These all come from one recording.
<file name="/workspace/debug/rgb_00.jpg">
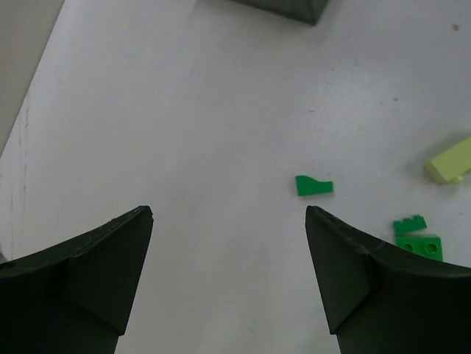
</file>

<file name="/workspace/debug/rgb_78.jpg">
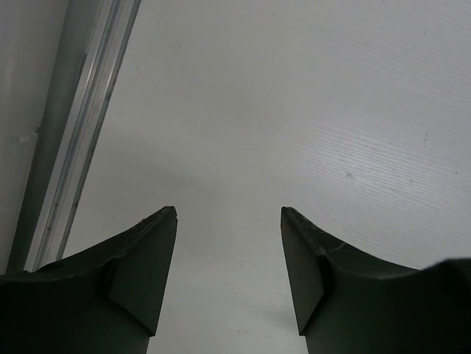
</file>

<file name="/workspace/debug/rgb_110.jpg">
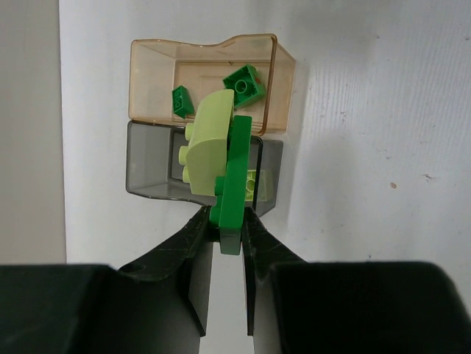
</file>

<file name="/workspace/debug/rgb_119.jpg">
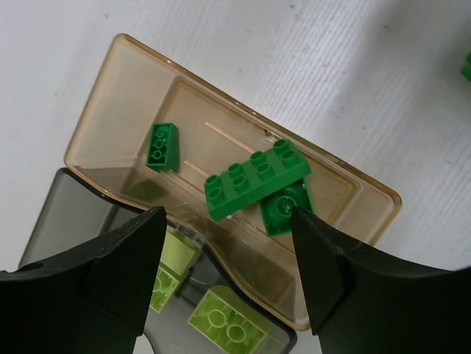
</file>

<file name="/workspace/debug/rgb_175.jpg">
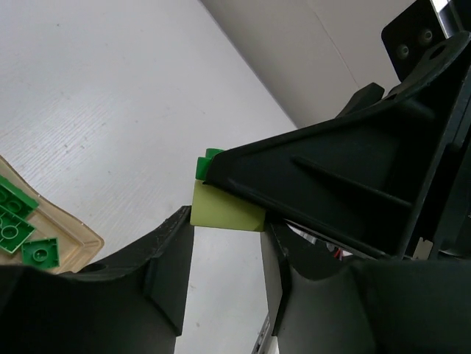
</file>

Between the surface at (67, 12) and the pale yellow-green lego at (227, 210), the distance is 42 centimeters.
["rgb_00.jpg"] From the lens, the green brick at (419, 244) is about 22 centimeters away.
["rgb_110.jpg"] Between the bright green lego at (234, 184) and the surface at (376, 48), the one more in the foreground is the bright green lego at (234, 184).
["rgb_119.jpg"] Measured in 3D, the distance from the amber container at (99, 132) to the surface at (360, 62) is 16 centimeters.
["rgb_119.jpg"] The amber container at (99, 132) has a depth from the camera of 17 centimeters.
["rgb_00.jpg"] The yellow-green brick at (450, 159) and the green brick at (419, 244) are 7 centimeters apart.
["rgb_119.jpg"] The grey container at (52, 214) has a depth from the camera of 17 centimeters.
